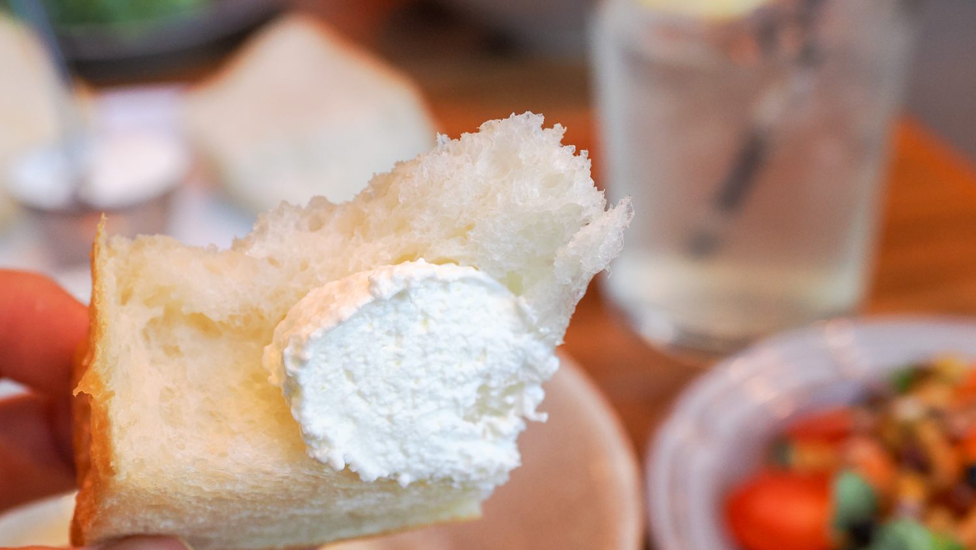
The range from the camera to the whipped butter located at (x=414, y=374) is 0.203 metres.
Seen from the camera, the green vegetable piece located at (x=852, y=499) lies at a depth of 0.280 metres.
The range from the camera to pixel (x=127, y=302) is 0.208 metres.
Going straight from the whipped butter located at (x=414, y=374) to the red tomato located at (x=824, y=426) covers 0.144 metres.
From the viewpoint, the red tomato located at (x=824, y=426) is farther than pixel (x=1, y=295) by approximately 0.055 metres.
